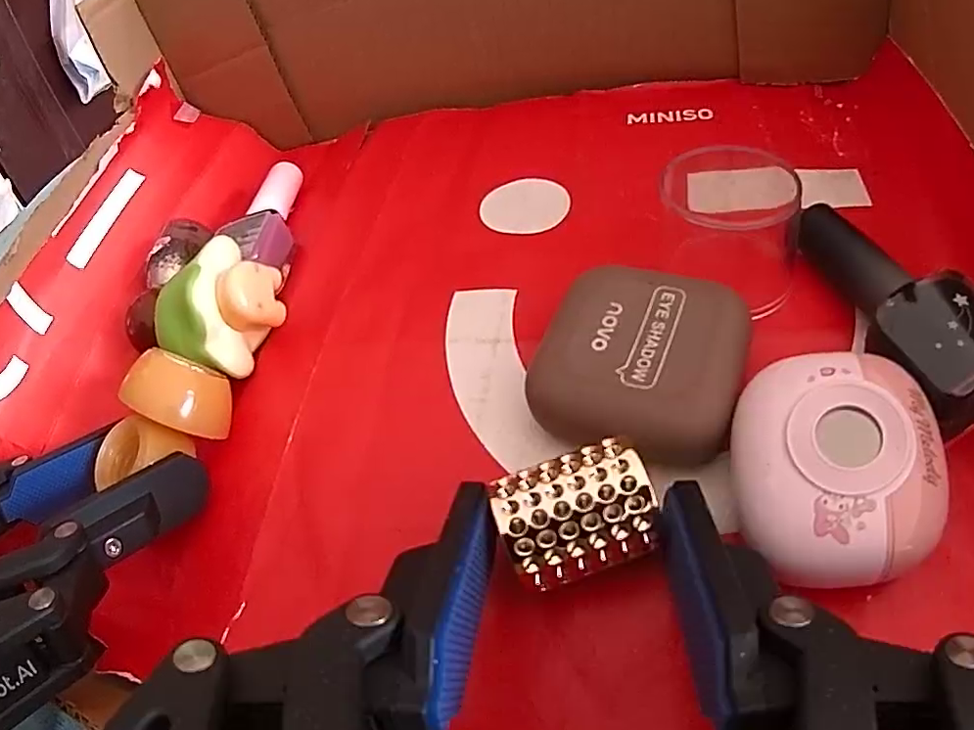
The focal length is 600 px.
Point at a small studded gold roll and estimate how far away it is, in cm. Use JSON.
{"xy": [578, 513], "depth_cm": 11.1}
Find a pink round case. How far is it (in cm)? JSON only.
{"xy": [845, 467], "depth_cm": 10.3}
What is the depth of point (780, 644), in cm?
7.1
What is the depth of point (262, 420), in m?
0.16
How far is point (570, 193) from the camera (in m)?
0.21
